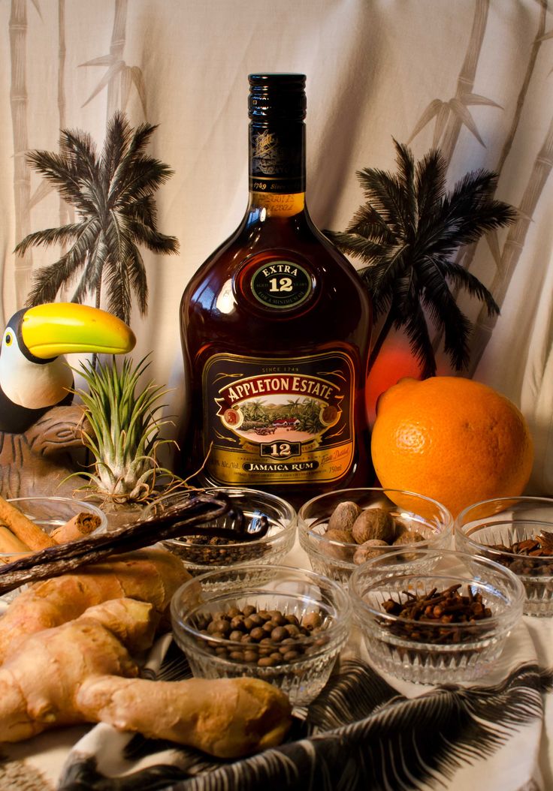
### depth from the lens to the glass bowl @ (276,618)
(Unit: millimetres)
about 628 millimetres

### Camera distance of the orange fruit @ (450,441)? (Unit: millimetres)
about 750 millimetres

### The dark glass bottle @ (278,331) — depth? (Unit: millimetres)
about 767 millimetres

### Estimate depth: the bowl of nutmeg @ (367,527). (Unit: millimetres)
about 715 millimetres

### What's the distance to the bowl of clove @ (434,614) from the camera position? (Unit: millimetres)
about 635 millimetres

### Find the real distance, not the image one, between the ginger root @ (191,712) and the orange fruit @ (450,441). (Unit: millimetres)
about 254 millimetres

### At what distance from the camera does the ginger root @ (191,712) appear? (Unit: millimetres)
about 565 millimetres

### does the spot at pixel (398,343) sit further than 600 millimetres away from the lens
yes

